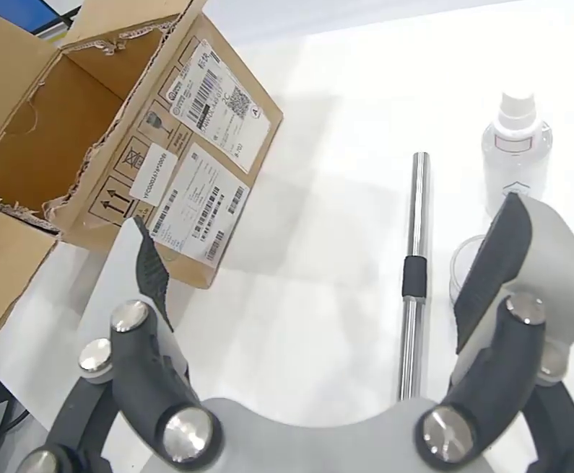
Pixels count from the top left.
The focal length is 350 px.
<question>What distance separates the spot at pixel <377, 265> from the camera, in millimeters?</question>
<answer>roughly 308 millimeters</answer>
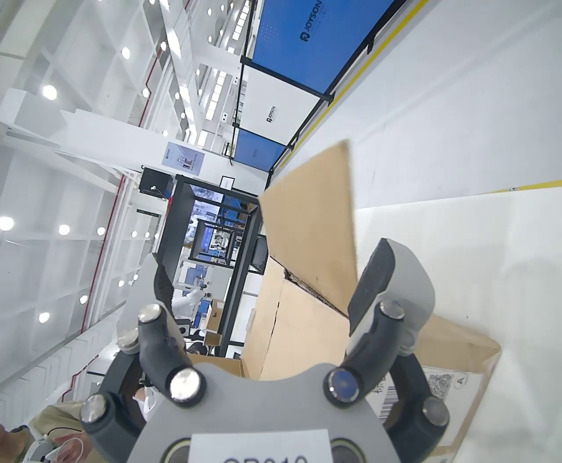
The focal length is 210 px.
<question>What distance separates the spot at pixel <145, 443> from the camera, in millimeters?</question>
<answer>roughly 54 millimeters</answer>
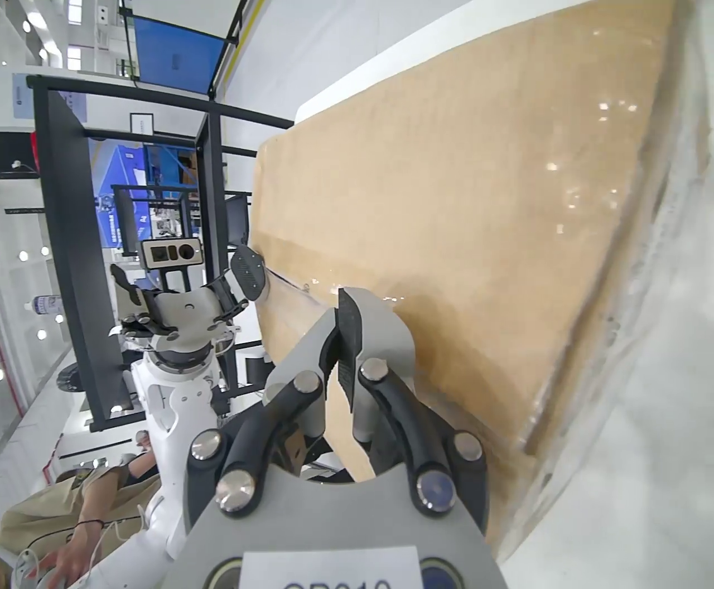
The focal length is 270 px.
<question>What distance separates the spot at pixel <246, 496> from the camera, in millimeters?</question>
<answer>roughly 55 millimeters</answer>
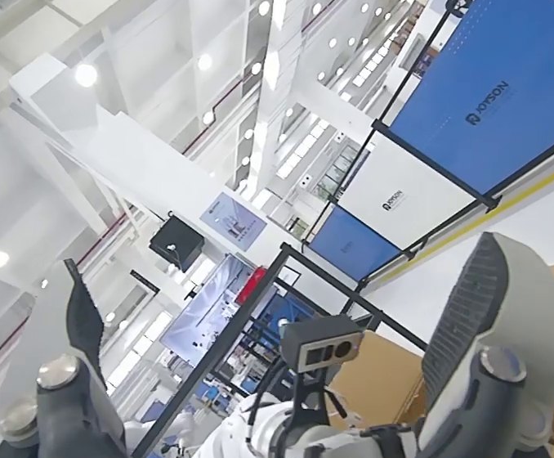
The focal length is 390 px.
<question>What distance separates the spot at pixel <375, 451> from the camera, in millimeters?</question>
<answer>roughly 308 millimeters</answer>
